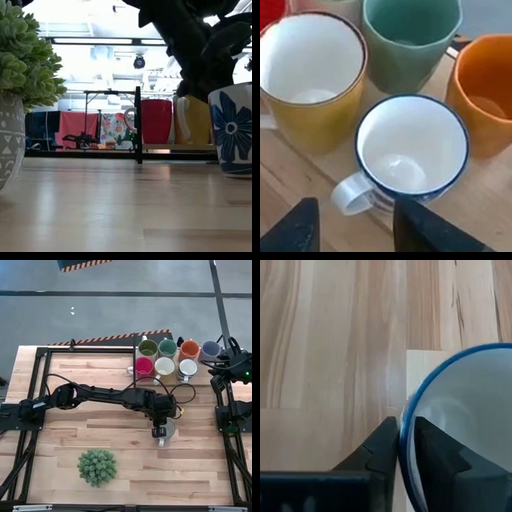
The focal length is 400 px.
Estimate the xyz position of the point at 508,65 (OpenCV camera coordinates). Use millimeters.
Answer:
(109, -55, 392)

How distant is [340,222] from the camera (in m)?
0.423

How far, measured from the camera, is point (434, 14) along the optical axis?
0.404 metres

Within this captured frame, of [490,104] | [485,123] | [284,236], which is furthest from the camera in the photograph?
[490,104]

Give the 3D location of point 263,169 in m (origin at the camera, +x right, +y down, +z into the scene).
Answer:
(-0.140, 0.049, 0.440)

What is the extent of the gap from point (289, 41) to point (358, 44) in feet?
0.189

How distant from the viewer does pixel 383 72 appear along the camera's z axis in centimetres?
40.6

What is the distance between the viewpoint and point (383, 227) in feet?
1.399

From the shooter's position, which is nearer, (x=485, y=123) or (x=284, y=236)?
(x=284, y=236)

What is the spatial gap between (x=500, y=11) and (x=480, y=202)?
1458 mm

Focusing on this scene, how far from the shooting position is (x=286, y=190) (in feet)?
1.420

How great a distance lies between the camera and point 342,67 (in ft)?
1.055

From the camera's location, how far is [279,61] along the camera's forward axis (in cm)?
32.2

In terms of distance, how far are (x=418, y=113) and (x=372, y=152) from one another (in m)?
0.064

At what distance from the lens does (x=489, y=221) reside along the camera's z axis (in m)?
0.397

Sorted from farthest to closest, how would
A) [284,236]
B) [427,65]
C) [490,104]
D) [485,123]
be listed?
[490,104] → [427,65] → [485,123] → [284,236]

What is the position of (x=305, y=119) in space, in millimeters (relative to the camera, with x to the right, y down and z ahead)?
(-65, -5, 319)

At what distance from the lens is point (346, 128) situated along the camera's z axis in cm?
37.3

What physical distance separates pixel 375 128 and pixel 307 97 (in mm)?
61

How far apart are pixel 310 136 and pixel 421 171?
0.389ft

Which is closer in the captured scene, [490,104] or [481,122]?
[481,122]

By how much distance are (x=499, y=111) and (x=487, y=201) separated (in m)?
0.095
